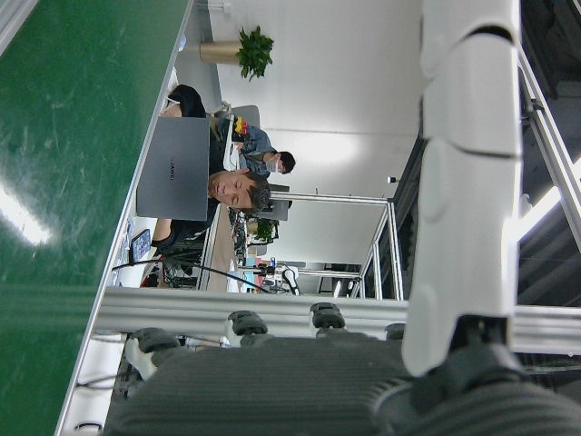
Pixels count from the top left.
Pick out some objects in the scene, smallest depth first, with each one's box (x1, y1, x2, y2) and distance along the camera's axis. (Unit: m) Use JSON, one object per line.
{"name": "gray laptop", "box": [136, 117, 209, 221], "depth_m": 1.294}
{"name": "black smartphone", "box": [129, 229, 151, 263], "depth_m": 1.350}

